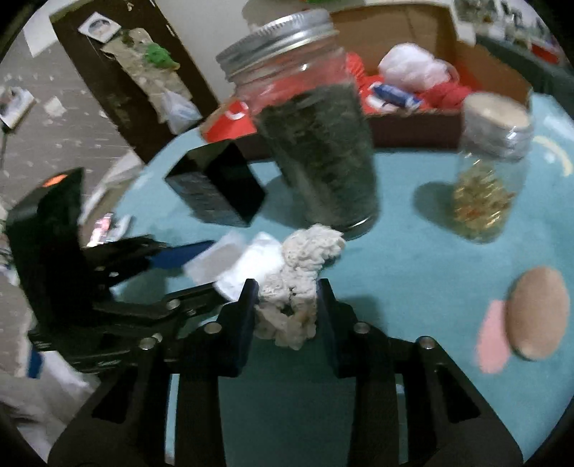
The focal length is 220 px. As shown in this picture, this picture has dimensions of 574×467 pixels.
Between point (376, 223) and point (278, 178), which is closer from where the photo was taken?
point (376, 223)

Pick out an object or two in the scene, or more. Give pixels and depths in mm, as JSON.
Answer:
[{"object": "knit scrunchie", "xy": [297, 280], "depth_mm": 124}]

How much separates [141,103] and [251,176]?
137.5cm

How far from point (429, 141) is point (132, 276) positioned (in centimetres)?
27.5

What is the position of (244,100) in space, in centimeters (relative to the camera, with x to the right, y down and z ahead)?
(-1.8, -5.8, 8.6)

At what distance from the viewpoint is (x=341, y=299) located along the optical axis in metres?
0.118

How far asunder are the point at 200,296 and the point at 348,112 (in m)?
0.132

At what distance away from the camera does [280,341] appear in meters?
0.108

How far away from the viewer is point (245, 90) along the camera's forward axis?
7.9 centimetres

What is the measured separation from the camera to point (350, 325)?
0.263 feet

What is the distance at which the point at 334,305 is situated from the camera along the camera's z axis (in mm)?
93

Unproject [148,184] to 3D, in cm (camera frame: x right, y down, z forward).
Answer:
(-30.8, -10.1, 42.5)

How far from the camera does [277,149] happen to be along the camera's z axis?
10.2 cm

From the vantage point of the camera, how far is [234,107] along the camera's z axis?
293 millimetres

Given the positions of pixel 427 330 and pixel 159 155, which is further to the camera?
pixel 159 155

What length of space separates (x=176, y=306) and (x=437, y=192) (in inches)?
7.47

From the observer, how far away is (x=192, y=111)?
1162 mm
